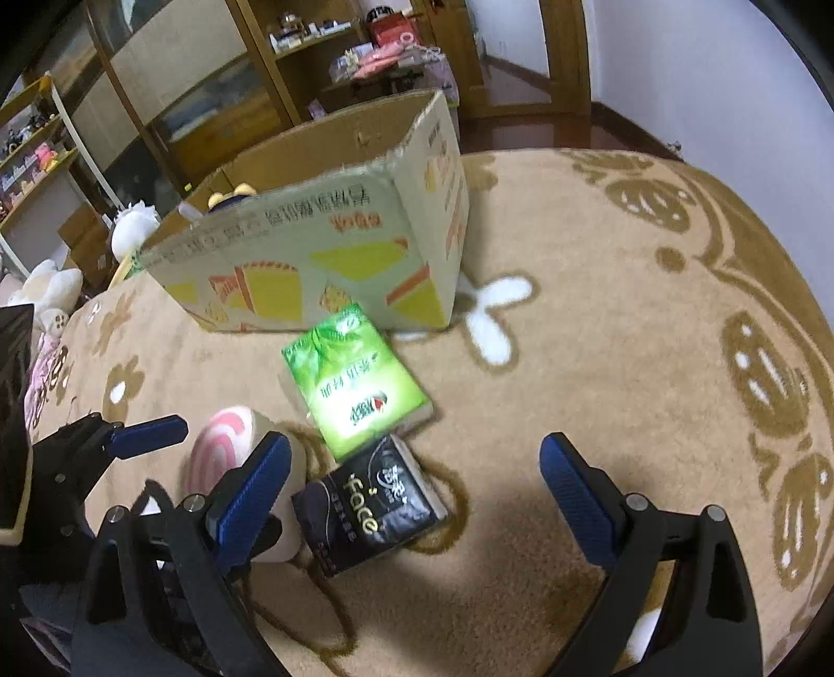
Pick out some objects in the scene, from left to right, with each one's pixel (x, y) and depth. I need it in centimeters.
green tissue pack: [354, 387]; 15.1 cm
cardboard box: [367, 205]; 12.5 cm
black tissue pack: [379, 499]; 12.6 cm

